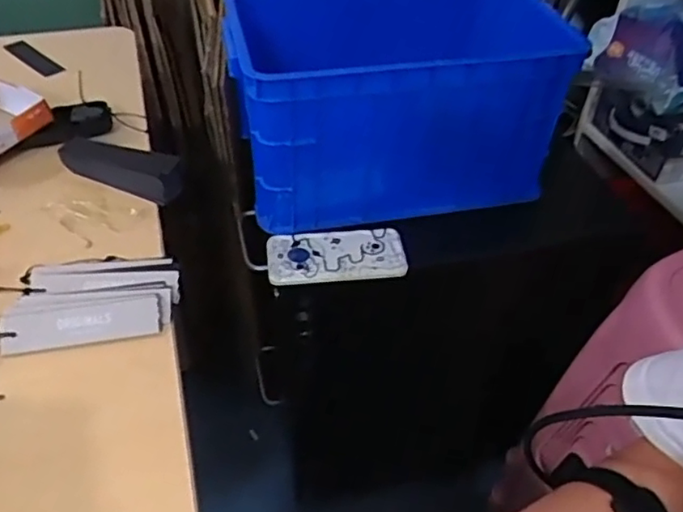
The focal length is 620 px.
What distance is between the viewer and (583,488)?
15.36 inches

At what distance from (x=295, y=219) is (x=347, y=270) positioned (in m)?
0.103

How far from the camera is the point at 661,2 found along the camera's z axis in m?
0.966

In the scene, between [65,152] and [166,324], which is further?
[65,152]

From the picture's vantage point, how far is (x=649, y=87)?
991 mm

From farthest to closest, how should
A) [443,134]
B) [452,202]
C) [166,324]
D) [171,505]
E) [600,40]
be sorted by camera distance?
[600,40] > [452,202] > [443,134] > [166,324] > [171,505]

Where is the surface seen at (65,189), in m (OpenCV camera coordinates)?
(-0.296, -0.071, 0.661)

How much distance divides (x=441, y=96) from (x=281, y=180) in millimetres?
210

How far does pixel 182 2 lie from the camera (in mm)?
1464

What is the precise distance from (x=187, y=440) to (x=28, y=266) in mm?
249

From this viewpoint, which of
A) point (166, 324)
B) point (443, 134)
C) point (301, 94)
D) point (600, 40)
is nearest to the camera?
point (166, 324)

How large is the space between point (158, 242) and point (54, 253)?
0.097 m

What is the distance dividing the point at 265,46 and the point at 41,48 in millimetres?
327

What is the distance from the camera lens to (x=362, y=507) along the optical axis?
1.132 metres

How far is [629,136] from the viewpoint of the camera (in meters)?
1.078

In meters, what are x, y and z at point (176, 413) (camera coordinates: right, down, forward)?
(-0.126, 0.120, 0.471)

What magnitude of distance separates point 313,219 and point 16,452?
438 millimetres

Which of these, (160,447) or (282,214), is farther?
(282,214)

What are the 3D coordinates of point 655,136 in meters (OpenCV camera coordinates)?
(0.515, -0.196, 1.010)

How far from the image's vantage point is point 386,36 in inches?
38.27

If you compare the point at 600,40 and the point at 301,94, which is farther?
the point at 600,40

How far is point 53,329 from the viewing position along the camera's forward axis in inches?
20.26

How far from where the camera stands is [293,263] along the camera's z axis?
2.401 feet
